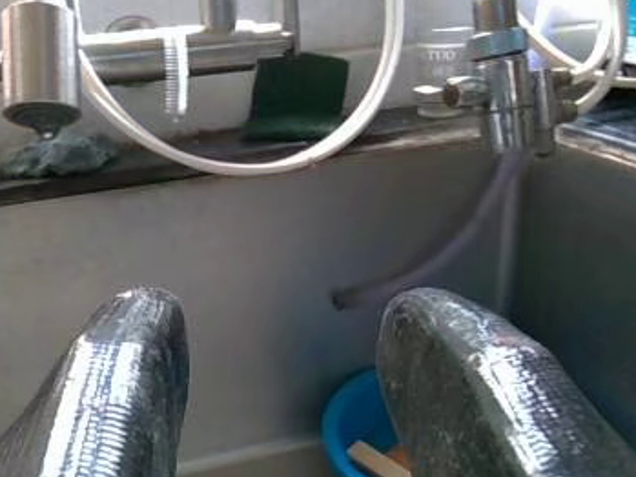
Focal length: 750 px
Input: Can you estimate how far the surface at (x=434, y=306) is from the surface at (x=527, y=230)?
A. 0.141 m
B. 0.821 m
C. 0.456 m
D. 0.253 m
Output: C.
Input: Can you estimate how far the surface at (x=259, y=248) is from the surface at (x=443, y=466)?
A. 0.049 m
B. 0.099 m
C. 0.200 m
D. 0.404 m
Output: D.
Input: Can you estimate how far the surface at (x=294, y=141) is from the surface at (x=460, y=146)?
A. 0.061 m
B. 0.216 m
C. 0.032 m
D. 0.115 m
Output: D.
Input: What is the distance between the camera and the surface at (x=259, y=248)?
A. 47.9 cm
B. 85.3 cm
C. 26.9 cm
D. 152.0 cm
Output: A.
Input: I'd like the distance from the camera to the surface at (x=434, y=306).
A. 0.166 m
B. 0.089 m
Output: B.
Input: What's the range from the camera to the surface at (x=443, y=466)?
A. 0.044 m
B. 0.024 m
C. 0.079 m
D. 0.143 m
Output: C.
